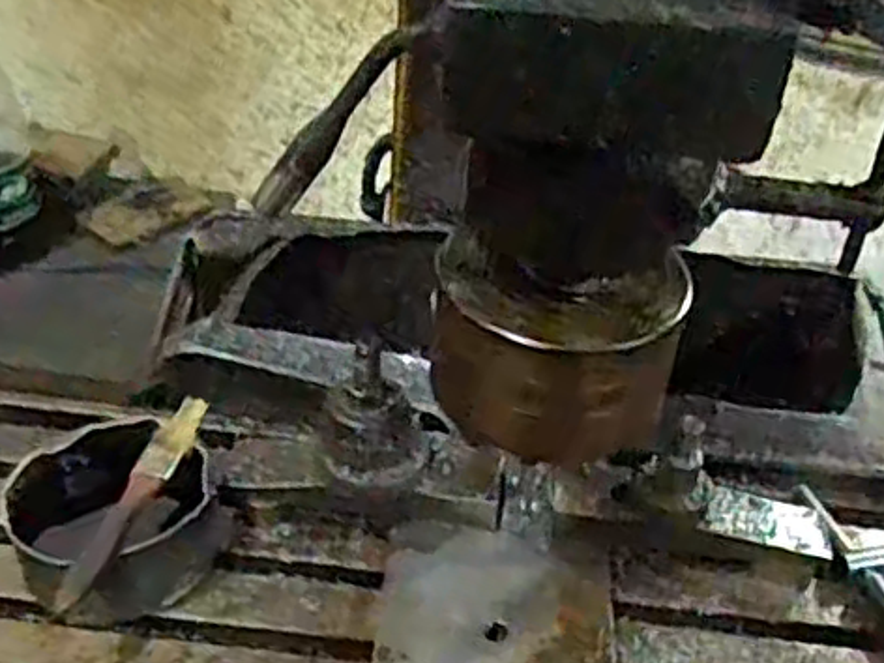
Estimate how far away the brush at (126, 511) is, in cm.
56.3
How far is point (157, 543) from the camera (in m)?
0.551
